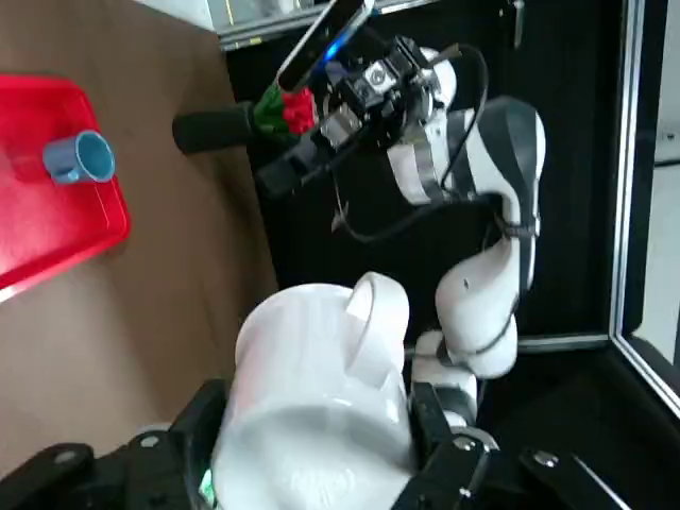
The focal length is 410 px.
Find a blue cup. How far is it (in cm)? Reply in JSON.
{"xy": [81, 158], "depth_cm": 62.9}
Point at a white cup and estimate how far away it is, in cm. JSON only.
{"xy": [315, 435], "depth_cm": 12.2}
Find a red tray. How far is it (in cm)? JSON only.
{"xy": [55, 225], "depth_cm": 62.1}
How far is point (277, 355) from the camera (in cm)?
13.5
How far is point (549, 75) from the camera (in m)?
1.104
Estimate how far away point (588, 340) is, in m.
1.318
